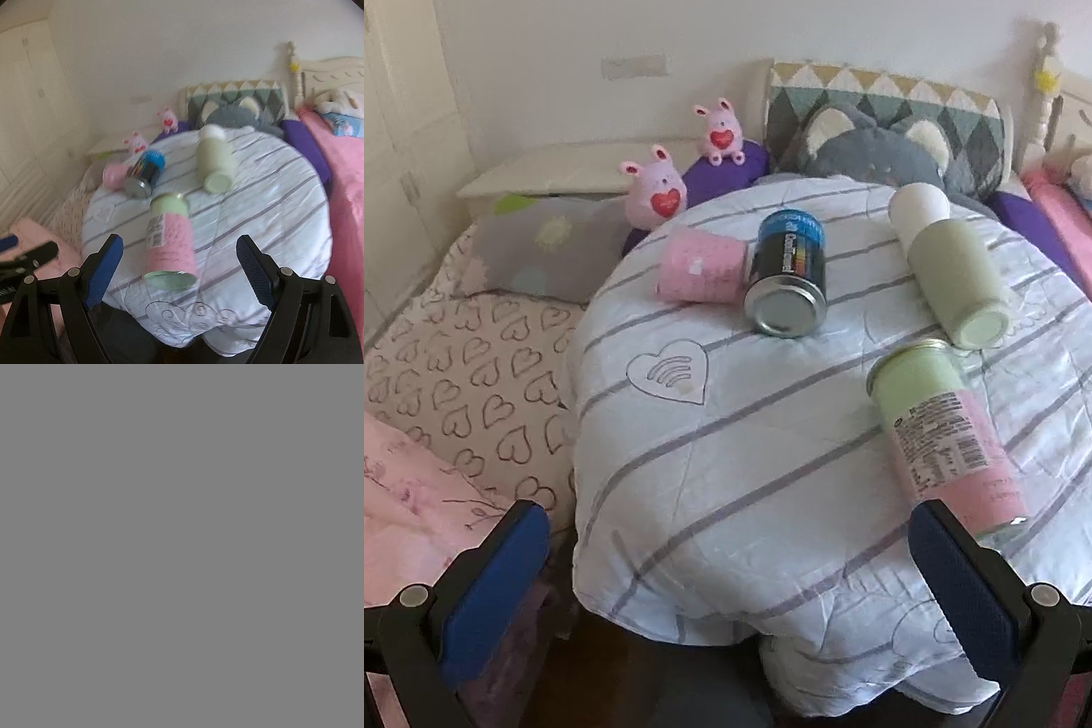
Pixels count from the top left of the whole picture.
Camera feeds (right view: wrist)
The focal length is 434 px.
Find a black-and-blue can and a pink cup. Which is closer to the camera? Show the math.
Black-and-blue can: at (789, 275), depth ~ 30.7 cm
Pink cup: at (697, 266), depth ~ 34.3 cm
Depths: 30.7 < 34.3
Closer to the camera: black-and-blue can
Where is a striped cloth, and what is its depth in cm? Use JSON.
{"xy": [736, 479], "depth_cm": 26.7}
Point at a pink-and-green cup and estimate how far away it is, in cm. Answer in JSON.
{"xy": [945, 436], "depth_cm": 21.1}
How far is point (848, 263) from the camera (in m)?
0.416
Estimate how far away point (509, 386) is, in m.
0.892
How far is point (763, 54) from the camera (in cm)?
104.9
